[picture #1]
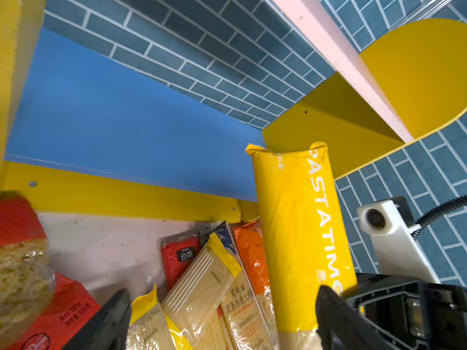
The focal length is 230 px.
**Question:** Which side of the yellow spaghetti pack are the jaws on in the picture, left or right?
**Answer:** Left

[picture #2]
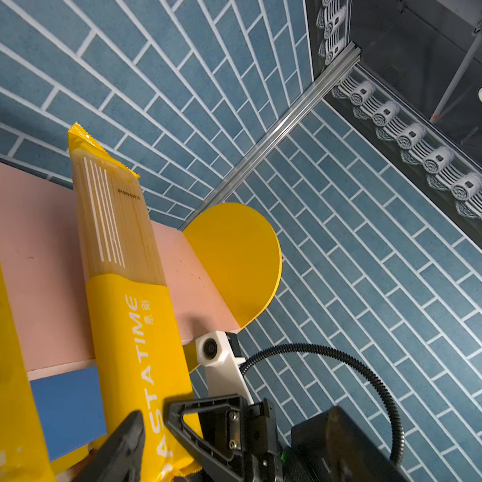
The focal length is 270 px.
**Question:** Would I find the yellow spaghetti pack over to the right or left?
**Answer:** Left

